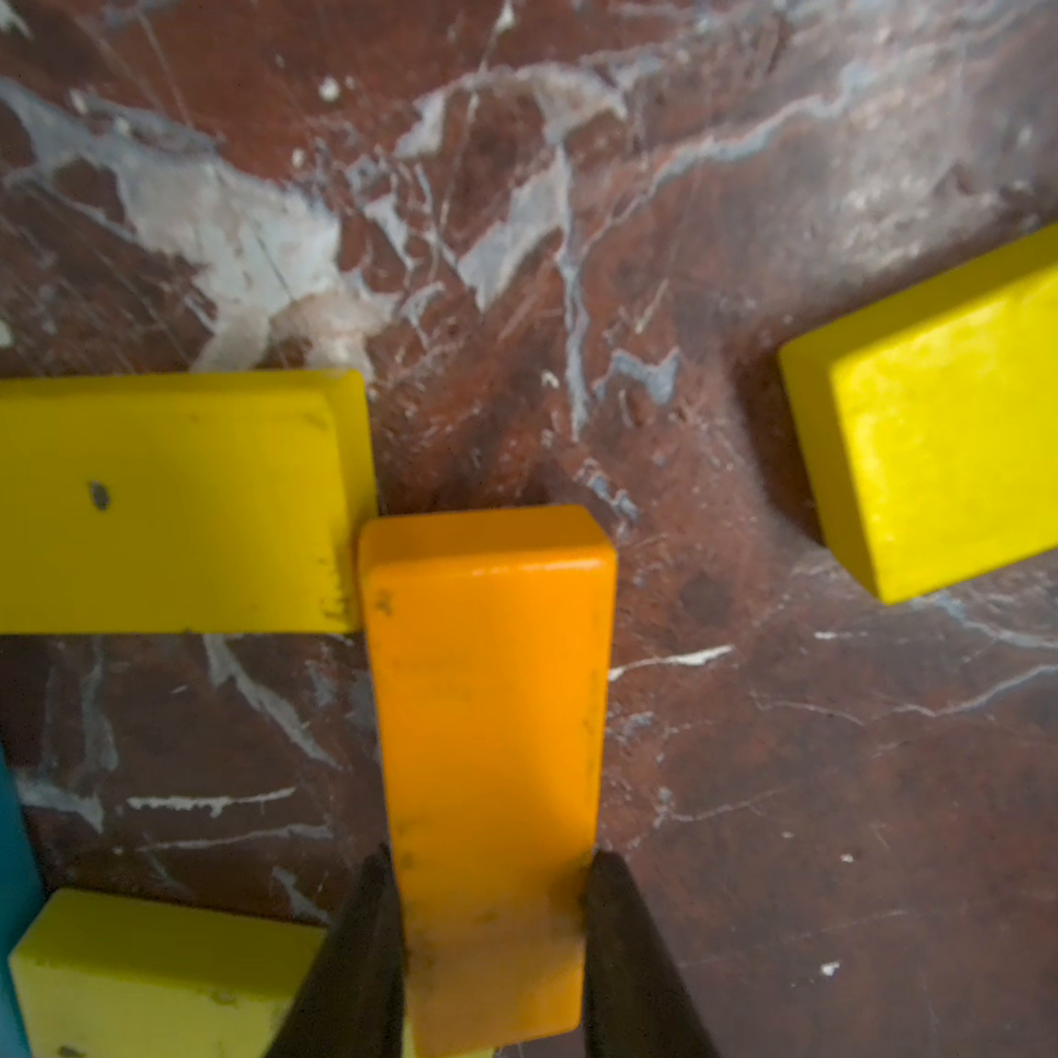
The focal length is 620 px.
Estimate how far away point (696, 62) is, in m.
0.068
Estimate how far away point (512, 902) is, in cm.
8.9
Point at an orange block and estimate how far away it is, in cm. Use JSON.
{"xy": [484, 590], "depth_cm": 6.8}
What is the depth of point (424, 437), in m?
0.086
